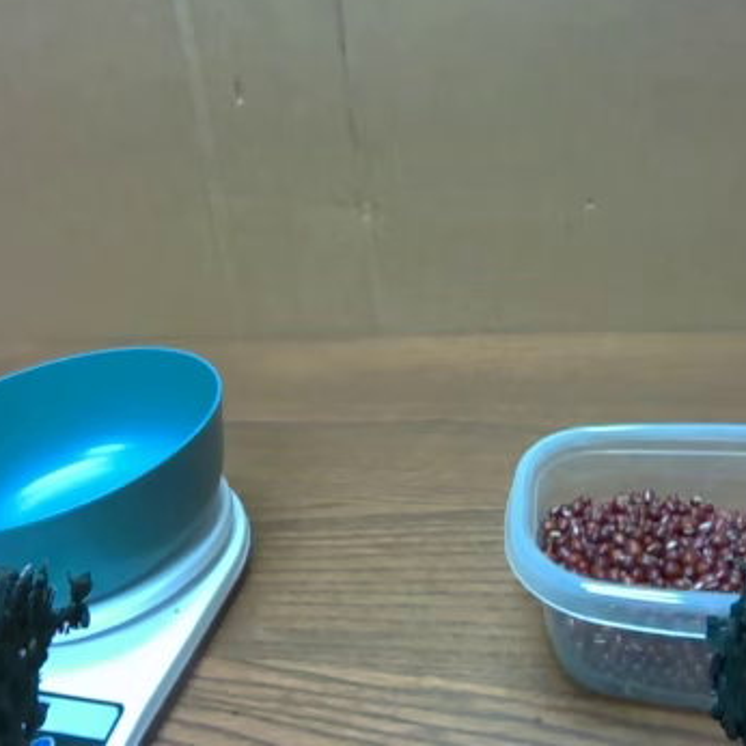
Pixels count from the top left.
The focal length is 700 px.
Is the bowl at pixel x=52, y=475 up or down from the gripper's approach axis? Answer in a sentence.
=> To aim directly at the bowl at pixel x=52, y=475, the end effector must shift, in its own frame, down.
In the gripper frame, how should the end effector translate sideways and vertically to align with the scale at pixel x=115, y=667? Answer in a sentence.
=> You'd move 12.3 centimetres to the left and 17.9 centimetres down.
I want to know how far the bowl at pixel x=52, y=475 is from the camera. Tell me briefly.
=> 40.6 centimetres.
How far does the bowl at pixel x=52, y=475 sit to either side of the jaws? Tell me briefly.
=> 20.2 centimetres to the left, approximately.
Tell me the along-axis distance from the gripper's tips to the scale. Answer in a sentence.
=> The scale is 14.7 centimetres ahead.
